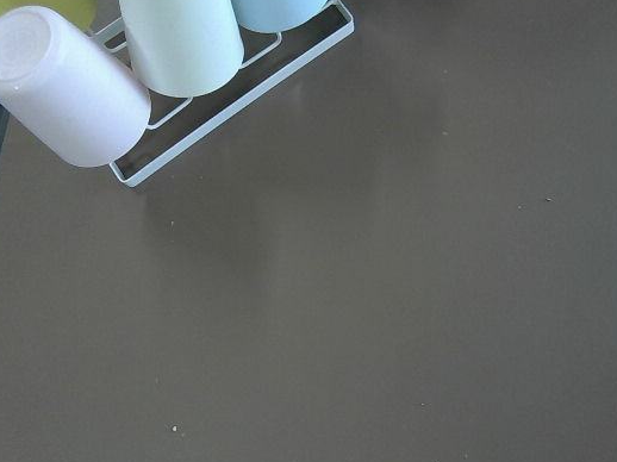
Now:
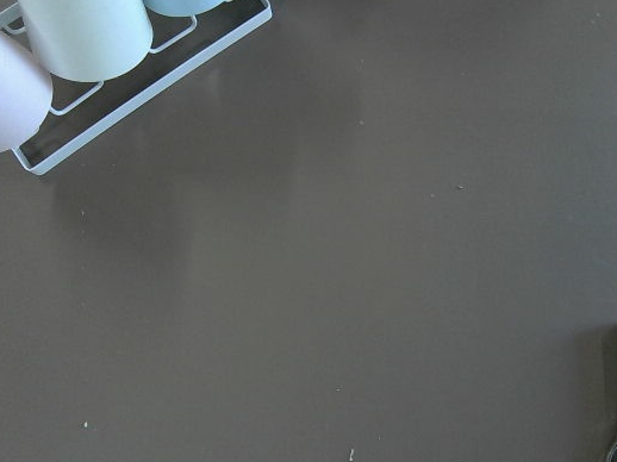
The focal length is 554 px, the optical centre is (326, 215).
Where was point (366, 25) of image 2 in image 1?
[449, 36]
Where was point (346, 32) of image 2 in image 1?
[428, 44]
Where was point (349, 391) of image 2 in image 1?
[434, 405]
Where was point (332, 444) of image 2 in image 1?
[417, 459]
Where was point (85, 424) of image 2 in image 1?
[174, 428]
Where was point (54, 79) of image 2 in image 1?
[151, 95]
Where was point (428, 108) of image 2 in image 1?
[514, 119]
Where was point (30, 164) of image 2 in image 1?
[124, 177]
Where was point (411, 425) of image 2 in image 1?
[499, 444]
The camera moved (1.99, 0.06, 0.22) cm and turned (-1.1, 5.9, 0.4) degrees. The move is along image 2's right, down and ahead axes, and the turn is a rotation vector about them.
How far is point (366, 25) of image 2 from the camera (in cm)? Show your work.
In image 1: (449, 36)
Lens distortion: small
With the camera's turn undone = (449, 36) rotated by (1.1, -5.9, -0.4) degrees = (390, 27)
Disparity in x = 390 - 366 = 24 px
Pixels from centre = 390 - 326 = 64 px
Depth = (focal length * move right - pixels from centre * move ahead) / disparity = (554 * 1.99 - 64 * 0.22) / 24 = (1102.46 - 14.08) / 24 = 1088.38 / 24 = 45.3 cm
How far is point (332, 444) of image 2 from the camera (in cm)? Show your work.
In image 1: (417, 459)
Lens distortion: small
With the camera's turn undone = (417, 459) rotated by (1.1, -5.9, -0.4) degrees = (360, 443)
Disparity in x = 360 - 332 = 28 px
Pixels from centre = 360 - 326 = 34 px
Depth = (focal length * move right - pixels from centre * move ahead) / disparity = (554 * 1.99 - 34 * 0.22) / 28 = (1102.46 - 7.48) / 28 = 1094.98 / 28 = 39.1 cm
